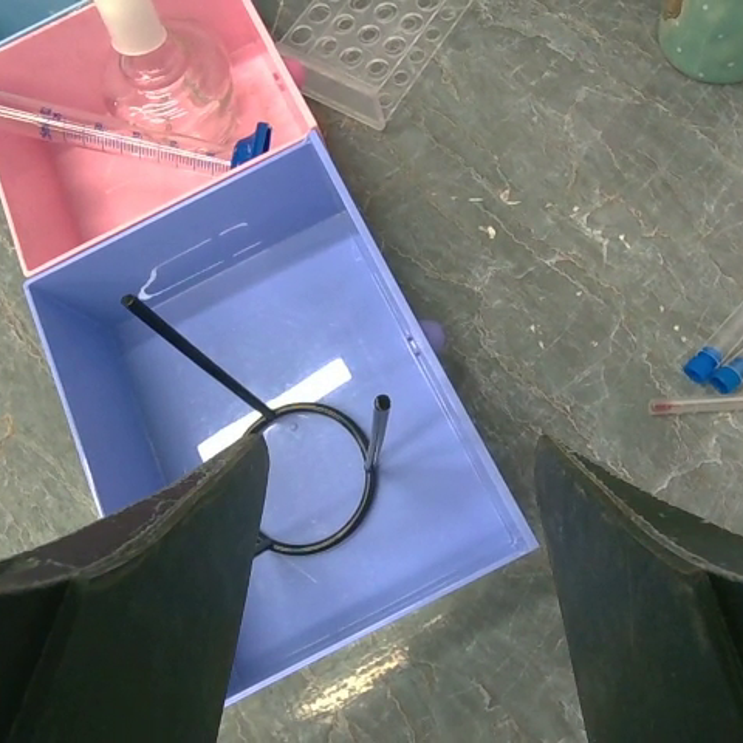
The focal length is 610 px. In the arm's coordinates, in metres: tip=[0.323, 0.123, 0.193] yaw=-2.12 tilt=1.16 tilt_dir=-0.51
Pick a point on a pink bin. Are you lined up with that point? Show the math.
Pink bin: at (67, 197)
Spot straight below the gripper: (435, 509)
Offset right in the picture ≈ -0.235 m
Offset up in the picture ≈ 0.202 m
Picture right, in the arm's axes = (cos(yaw), sin(yaw)) = (cos(-2.12), sin(-2.12)) = (-0.522, -0.853)
Picture up, in the arm's axes = (-sin(yaw), cos(yaw)) = (0.853, -0.522)
Move = offset right × picture right + offset up × picture up = -0.235 × (-0.522, -0.853) + 0.202 × (0.853, -0.522) = (0.295, 0.095) m
New position = tip + move = (0.323, 0.123) + (0.295, 0.095) = (0.618, 0.218) m
Length of the move = √(0.295² + 0.095²) = 0.310 m
Lined up (within 0.02 m)? 0.310 ≥ 0.02, so no
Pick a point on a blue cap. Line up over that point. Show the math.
Blue cap: at (700, 367)
Spot straight below the gripper: (435, 509)
Offset right in the picture ≈ 0.140 m
Offset up in the picture ≈ 0.068 m
Picture right, in the arm's axes = (cos(yaw), sin(yaw)) = (cos(-2.12), sin(-2.12)) = (-0.522, -0.853)
Picture up, in the arm's axes = (-sin(yaw), cos(yaw)) = (0.853, -0.522)
Move = offset right × picture right + offset up × picture up = 0.140 × (-0.522, -0.853) + 0.068 × (0.853, -0.522) = (-0.015, -0.155) m
New position = tip + move = (0.323, 0.123) + (-0.015, -0.155) = (0.308, -0.032) m
Length of the move = √((-0.015)² + (-0.155)²) = 0.156 m
Lined up before the move (within 0.02 m)? 0.156 ≥ 0.02, so no
